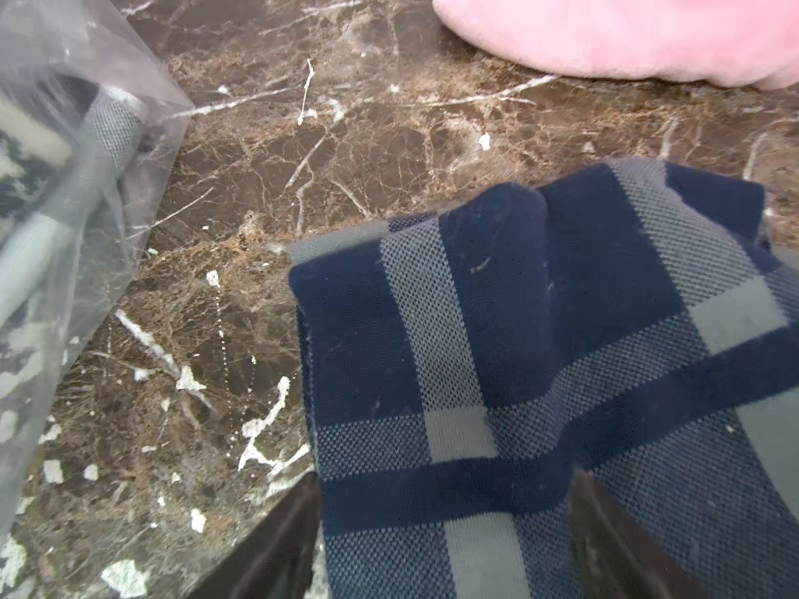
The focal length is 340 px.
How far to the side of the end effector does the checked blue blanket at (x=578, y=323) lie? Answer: 0.064 metres to the right, approximately.
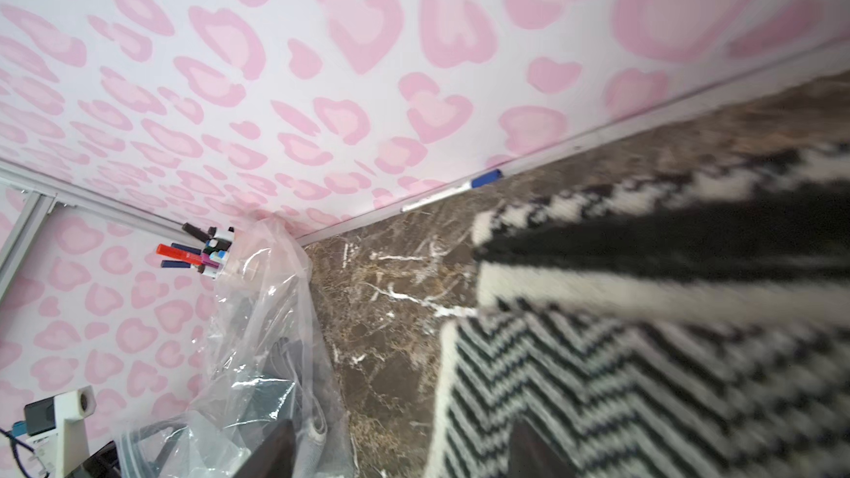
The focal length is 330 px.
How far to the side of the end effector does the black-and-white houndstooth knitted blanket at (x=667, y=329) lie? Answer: 0.087 metres to the right, approximately.
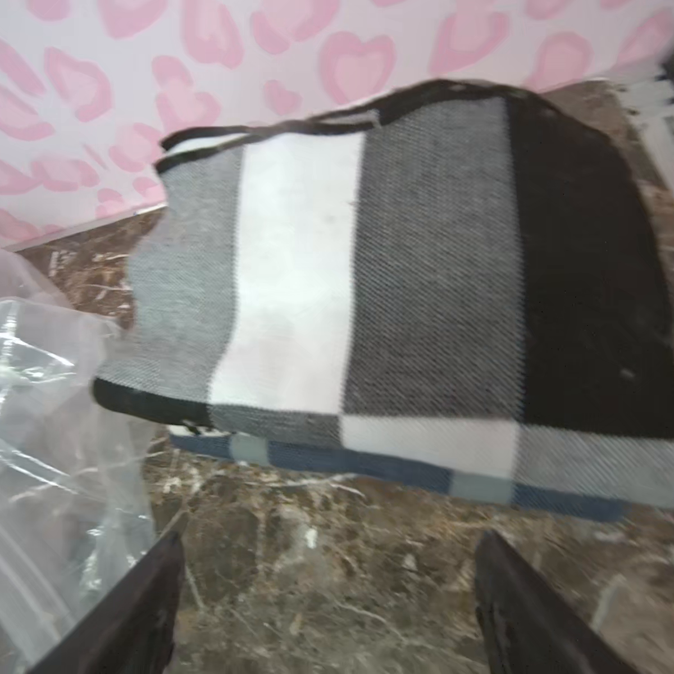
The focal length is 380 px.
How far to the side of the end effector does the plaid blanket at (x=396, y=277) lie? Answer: 0.034 metres to the right, approximately.
